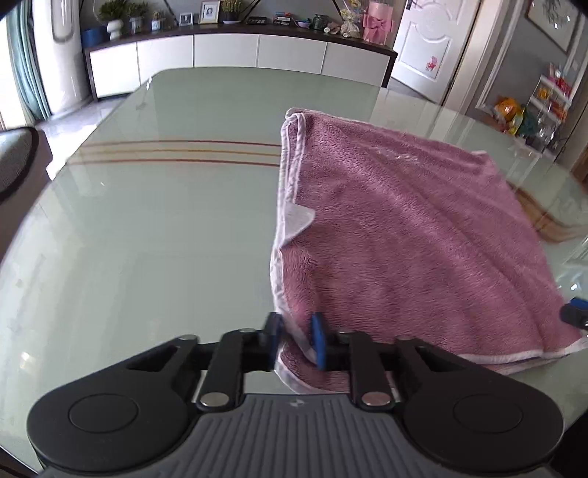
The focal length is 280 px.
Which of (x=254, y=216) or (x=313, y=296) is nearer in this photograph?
(x=313, y=296)

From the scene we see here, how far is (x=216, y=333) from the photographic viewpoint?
0.568ft

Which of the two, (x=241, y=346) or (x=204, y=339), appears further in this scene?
(x=204, y=339)

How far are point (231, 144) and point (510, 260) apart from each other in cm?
33.7

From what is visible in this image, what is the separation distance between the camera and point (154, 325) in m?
0.17

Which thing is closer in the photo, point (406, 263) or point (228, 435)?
point (228, 435)

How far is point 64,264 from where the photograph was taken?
17.9 centimetres

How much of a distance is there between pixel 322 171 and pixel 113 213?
206mm

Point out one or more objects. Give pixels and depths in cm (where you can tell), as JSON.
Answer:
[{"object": "glass table", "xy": [147, 228]}, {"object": "white sideboard", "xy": [239, 52], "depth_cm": 125.4}, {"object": "mauve towel", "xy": [404, 228], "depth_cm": 22.6}, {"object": "white label", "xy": [298, 217], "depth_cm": 21.3}, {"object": "dark chair", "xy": [15, 166]}]

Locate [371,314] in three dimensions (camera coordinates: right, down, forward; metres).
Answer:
(0.048, 0.037, 0.171)

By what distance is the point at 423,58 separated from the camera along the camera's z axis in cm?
188.2

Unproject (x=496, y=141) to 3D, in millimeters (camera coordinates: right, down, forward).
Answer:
(489, -283, 507)

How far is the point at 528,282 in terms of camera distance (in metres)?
0.21

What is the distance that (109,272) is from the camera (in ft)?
0.60

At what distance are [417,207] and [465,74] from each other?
91.95 inches

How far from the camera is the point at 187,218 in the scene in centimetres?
22.6

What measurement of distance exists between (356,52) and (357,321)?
5.399 ft

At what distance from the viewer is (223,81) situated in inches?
16.73
